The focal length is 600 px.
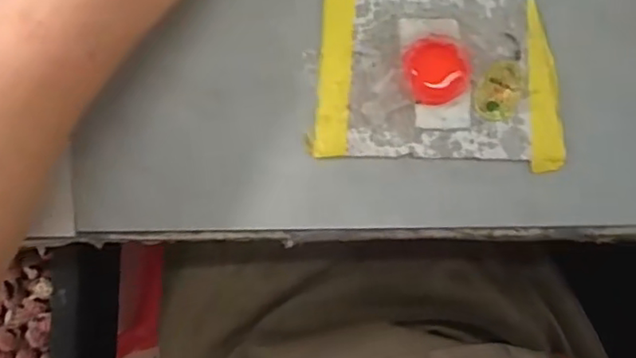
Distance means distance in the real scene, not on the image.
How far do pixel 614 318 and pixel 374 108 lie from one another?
0.324 metres

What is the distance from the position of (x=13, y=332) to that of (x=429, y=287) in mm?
396

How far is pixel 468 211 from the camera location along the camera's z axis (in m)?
0.288

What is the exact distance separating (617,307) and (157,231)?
378 millimetres

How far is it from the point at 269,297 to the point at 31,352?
0.277 metres

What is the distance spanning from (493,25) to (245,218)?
0.147 m

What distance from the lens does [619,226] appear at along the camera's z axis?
291mm

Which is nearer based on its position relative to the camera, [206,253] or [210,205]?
[210,205]

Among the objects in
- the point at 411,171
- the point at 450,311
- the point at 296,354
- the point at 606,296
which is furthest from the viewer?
the point at 606,296

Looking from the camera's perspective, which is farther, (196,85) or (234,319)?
(234,319)

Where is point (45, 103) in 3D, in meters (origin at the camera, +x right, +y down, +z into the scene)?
(-0.104, -0.029, 0.232)

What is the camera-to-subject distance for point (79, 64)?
0.768ft

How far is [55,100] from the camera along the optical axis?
23.4 centimetres

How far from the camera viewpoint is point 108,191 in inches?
11.52

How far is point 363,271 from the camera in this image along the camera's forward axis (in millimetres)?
441

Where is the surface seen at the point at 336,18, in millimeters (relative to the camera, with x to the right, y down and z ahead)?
(9, -74, 278)

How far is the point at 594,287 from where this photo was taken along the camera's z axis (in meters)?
0.485

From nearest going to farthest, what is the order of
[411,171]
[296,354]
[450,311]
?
[411,171] < [296,354] < [450,311]

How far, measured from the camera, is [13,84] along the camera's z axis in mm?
224

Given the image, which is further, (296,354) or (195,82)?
(296,354)

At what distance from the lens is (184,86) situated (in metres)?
0.288

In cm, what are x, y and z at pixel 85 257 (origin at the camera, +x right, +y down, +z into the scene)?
(-19.0, 6.4, 49.7)

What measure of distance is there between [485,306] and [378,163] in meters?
0.208
